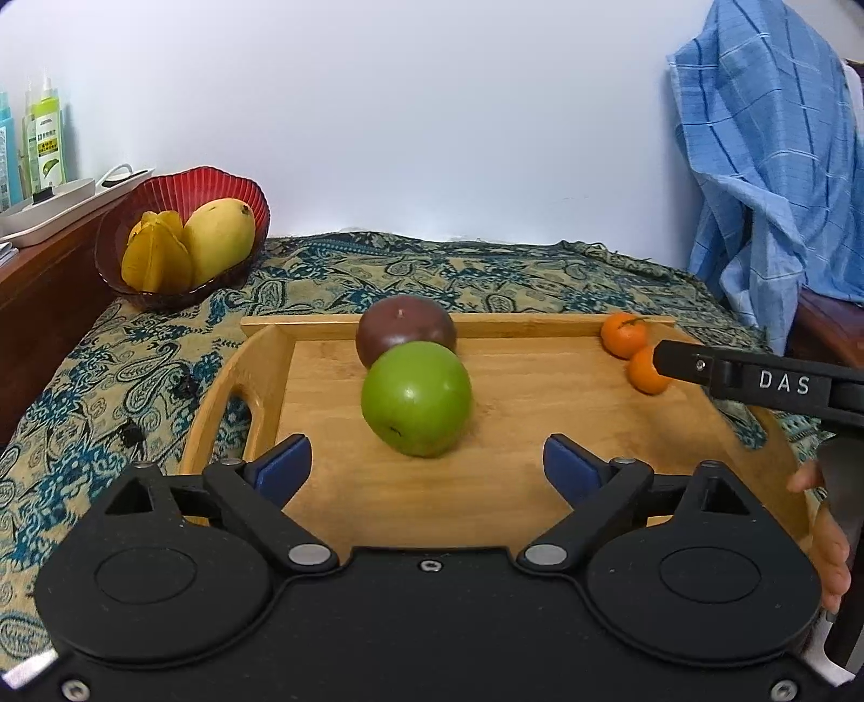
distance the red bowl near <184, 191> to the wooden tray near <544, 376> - 48.9cm
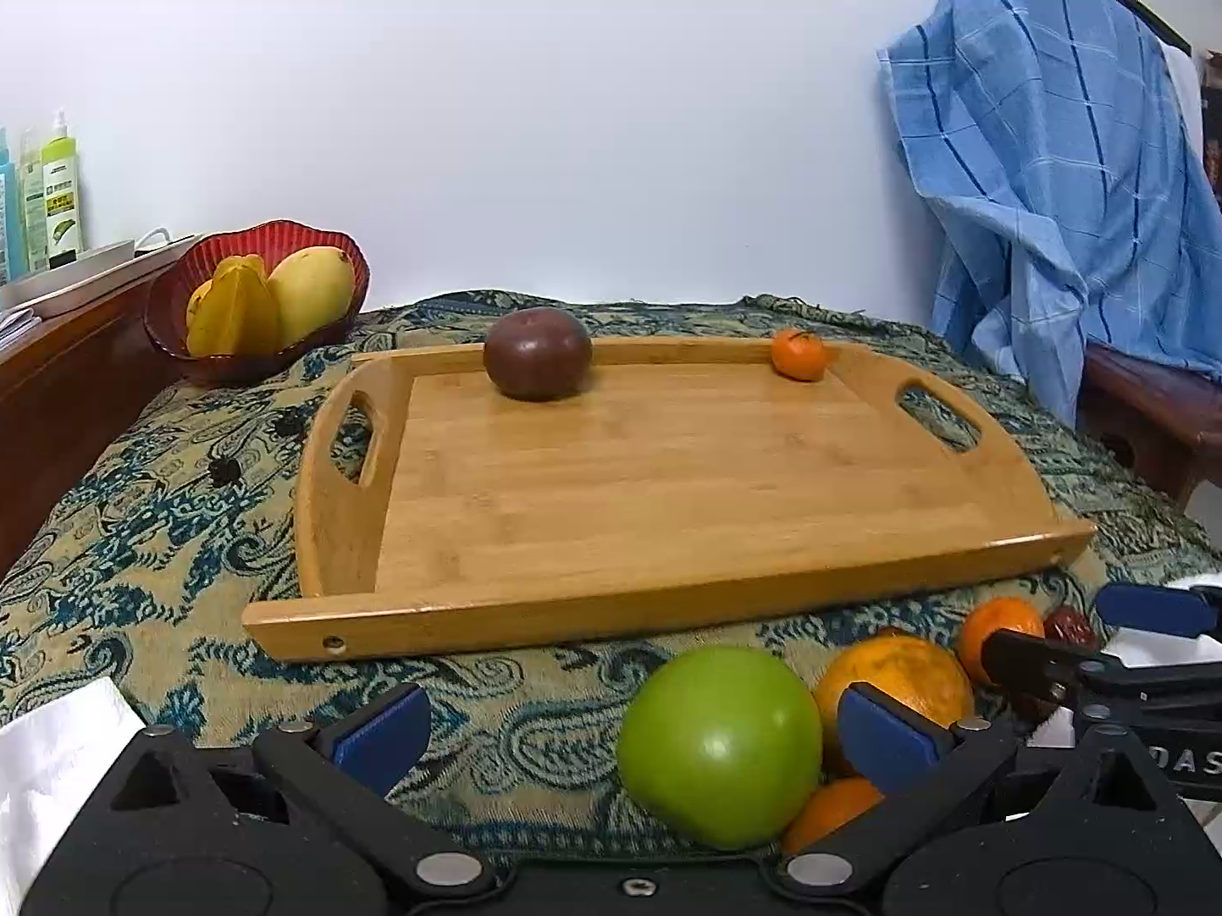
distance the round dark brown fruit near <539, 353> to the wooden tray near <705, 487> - 12.8cm
